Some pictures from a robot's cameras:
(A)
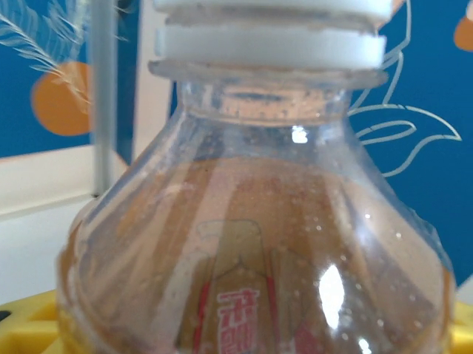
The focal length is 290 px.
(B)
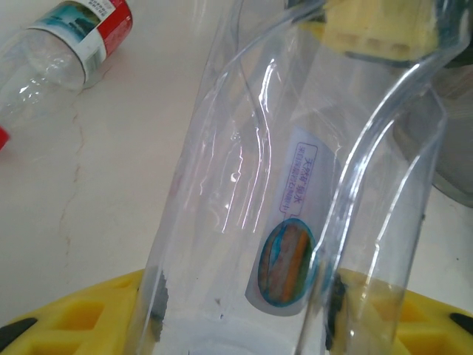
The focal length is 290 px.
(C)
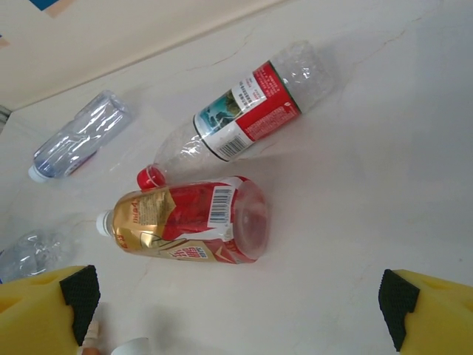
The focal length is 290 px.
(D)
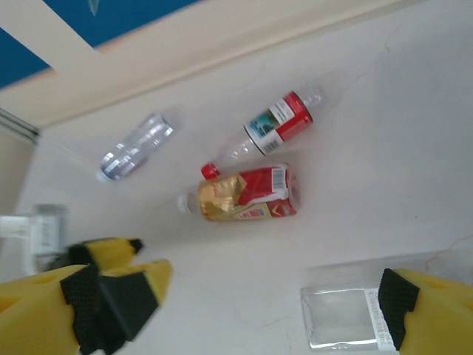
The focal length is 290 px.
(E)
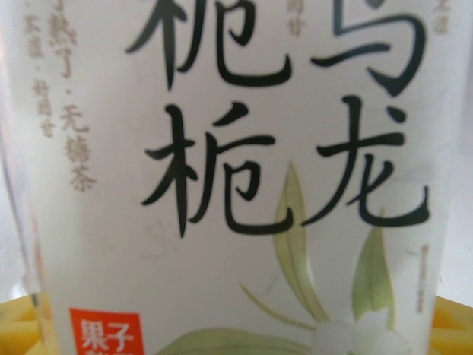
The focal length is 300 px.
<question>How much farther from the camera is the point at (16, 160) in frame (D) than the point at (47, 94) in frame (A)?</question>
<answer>25.0 centimetres</answer>
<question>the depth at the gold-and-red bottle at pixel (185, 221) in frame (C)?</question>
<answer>about 23.4 centimetres</answer>
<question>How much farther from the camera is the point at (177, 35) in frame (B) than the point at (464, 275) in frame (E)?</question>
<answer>19.9 centimetres</answer>
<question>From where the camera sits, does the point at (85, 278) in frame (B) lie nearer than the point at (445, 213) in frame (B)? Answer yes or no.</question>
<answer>yes</answer>
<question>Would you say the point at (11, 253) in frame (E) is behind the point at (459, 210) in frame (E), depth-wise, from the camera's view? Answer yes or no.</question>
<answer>yes</answer>
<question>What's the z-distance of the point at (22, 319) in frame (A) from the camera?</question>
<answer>about 6.0 centimetres</answer>
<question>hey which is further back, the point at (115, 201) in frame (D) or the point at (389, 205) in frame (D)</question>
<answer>the point at (115, 201) in frame (D)</answer>
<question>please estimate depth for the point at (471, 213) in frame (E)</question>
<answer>about 19.2 centimetres</answer>
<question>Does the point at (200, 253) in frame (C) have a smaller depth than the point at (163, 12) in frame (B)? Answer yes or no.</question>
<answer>yes</answer>
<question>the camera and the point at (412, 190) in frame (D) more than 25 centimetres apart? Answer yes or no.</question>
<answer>yes</answer>
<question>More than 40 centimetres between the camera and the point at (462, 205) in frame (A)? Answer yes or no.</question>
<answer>no</answer>
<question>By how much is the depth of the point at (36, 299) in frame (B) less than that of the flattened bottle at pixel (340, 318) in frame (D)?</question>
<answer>15.4 centimetres</answer>
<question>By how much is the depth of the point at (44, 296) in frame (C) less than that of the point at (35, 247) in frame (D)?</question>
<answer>16.9 centimetres</answer>
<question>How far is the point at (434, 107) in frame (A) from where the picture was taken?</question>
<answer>about 20.5 centimetres</answer>
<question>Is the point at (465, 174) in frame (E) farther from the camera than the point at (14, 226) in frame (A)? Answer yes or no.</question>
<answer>no</answer>
